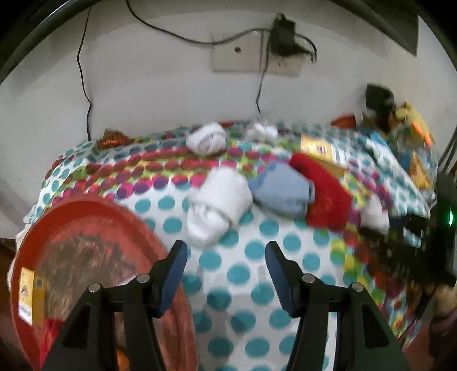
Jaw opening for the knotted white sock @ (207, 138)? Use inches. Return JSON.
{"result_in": 2.4}
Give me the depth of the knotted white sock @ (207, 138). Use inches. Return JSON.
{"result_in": 9.8}
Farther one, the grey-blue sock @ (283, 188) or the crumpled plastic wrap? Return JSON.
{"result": "crumpled plastic wrap"}
